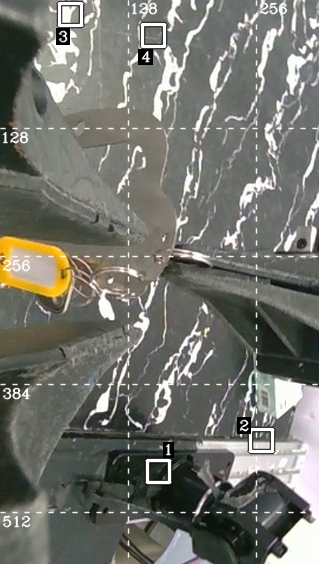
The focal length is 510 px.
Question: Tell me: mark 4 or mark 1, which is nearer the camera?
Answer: Mark 4

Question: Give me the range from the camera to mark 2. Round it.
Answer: 26 inches

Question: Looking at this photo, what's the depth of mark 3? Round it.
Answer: 14 inches

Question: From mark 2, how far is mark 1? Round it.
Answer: 8 inches

